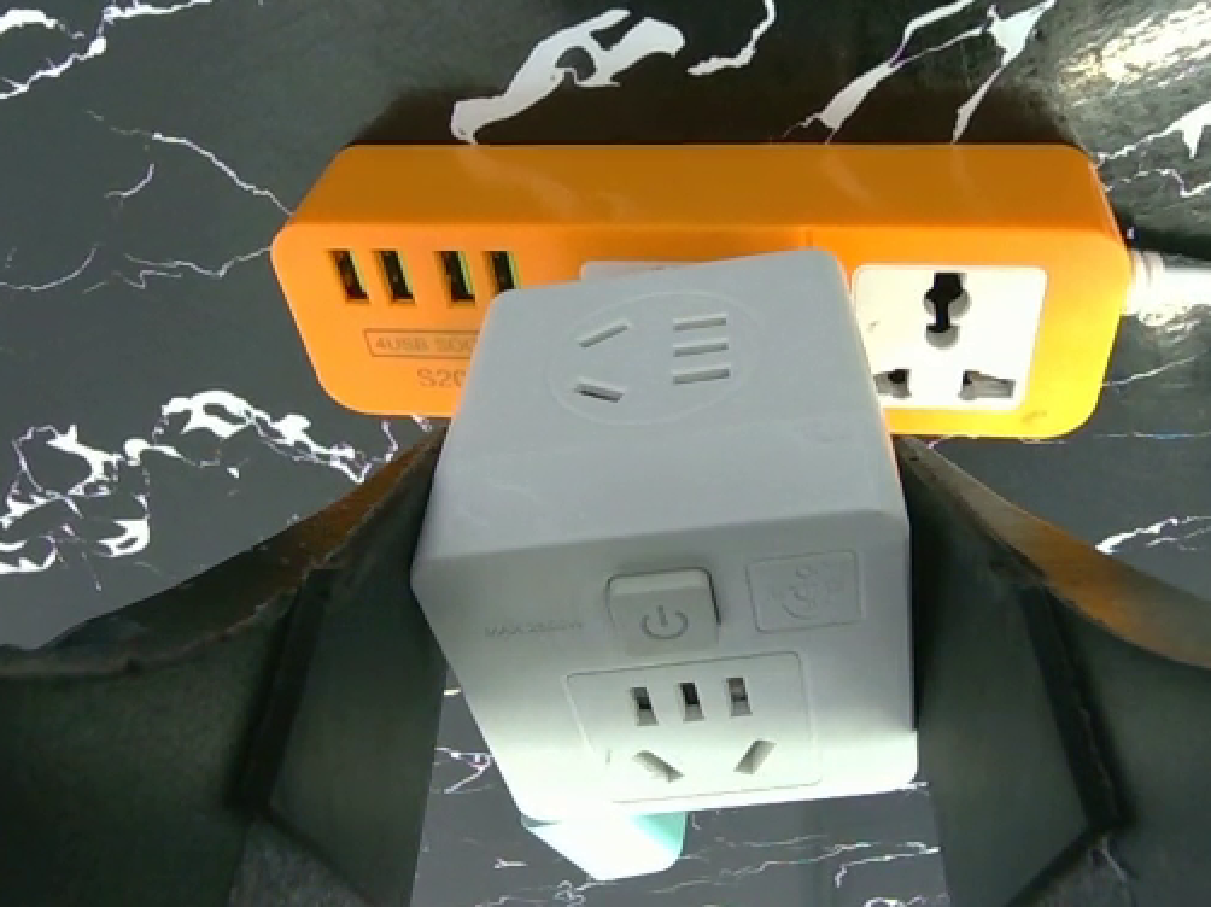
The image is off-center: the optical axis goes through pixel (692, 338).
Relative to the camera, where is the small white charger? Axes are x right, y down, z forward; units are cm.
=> (-0.3, 2.5, 10.7)
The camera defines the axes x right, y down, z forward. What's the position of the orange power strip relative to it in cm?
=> (-5.3, -1.9, 17.4)
